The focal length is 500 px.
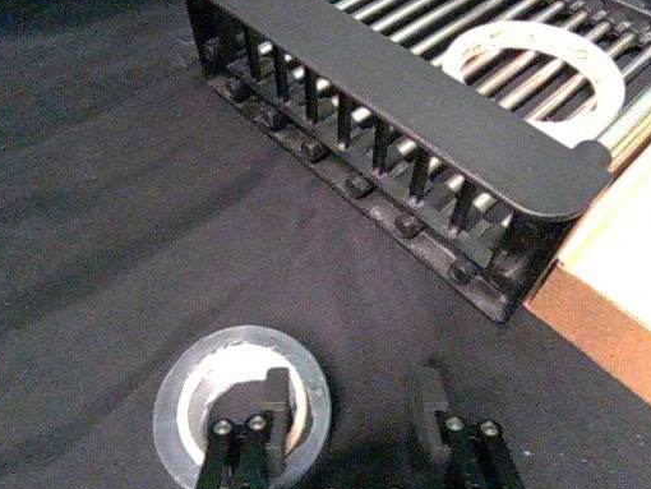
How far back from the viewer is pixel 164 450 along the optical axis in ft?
0.571

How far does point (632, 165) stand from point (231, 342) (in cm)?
17.8

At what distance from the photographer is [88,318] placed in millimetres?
216

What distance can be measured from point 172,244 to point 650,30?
1.002ft

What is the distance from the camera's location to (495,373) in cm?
19.8

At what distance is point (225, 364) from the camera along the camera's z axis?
18.9 centimetres

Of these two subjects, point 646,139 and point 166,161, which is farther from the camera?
point 166,161

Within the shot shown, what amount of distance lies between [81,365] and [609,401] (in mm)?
209

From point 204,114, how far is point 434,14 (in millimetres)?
155

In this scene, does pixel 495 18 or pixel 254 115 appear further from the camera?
pixel 495 18

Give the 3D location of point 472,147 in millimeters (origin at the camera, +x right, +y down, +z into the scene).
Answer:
(43, -29, 147)

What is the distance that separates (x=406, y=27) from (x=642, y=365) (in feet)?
0.738

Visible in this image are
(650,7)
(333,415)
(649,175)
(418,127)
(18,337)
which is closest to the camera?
(418,127)

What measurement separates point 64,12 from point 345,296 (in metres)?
0.296

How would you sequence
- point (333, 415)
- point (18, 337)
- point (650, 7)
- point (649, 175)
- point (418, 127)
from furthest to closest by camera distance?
point (650, 7) > point (649, 175) > point (18, 337) > point (333, 415) > point (418, 127)

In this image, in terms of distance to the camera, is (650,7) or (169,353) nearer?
(169,353)

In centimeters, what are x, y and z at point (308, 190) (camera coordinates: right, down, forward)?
(-0.9, -2.7, 25.2)

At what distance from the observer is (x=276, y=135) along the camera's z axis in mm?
269

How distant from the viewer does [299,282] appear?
22.3 cm

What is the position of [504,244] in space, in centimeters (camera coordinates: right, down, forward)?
(6.6, 0.0, 18.2)

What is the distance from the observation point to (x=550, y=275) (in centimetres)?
18.7

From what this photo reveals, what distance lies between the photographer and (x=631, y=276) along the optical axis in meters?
0.219

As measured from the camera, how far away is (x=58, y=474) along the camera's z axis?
0.182 meters
